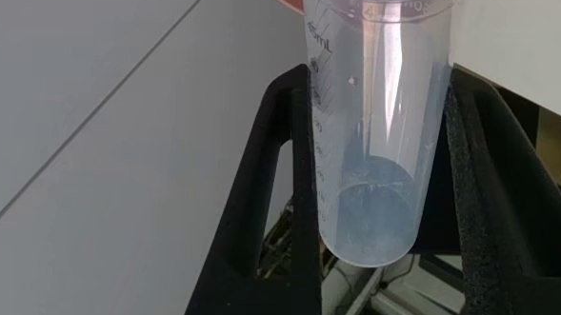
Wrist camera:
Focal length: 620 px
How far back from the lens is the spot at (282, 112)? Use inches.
4.8 in.
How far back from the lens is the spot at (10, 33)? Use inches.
13.1 in.
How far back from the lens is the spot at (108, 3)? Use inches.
14.8 in.
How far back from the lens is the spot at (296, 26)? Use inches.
23.3 in.
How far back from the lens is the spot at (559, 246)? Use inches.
3.3 in.
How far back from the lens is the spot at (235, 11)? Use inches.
19.4 in.
